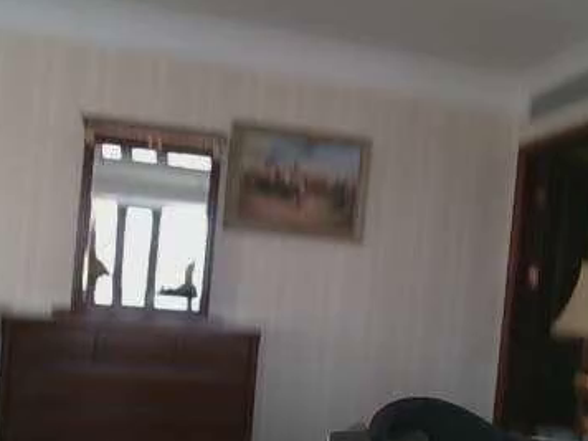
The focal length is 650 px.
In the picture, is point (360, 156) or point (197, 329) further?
point (360, 156)

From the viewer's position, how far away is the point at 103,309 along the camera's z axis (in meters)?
3.398

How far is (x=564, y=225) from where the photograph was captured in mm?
3599

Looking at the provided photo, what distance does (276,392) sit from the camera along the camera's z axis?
11.837ft

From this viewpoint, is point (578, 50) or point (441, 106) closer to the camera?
point (578, 50)

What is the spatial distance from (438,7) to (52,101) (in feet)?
6.522

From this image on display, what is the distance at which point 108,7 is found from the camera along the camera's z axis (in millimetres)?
3517

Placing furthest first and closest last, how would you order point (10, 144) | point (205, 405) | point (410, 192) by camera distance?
point (410, 192)
point (10, 144)
point (205, 405)

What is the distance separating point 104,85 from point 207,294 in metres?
1.215

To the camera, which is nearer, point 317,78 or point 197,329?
point 197,329

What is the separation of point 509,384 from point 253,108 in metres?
2.170

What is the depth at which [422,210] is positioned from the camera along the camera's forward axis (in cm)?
385.6

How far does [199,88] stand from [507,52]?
169.6 centimetres

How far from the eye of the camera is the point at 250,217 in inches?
143.64

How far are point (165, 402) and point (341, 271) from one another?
4.106 ft

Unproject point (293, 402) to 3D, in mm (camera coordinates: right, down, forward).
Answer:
(-3, 1033, 3620)

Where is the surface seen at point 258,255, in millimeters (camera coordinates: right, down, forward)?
(-192, 199, 3647)

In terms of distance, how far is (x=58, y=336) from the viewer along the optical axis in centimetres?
297.1

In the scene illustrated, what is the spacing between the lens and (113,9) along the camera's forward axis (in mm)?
3529

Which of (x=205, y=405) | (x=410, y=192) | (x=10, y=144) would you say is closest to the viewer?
(x=205, y=405)

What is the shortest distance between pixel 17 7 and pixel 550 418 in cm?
360.4

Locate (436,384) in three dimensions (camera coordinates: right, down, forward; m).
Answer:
(0.861, 0.983, 3.793)

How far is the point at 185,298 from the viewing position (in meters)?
3.523
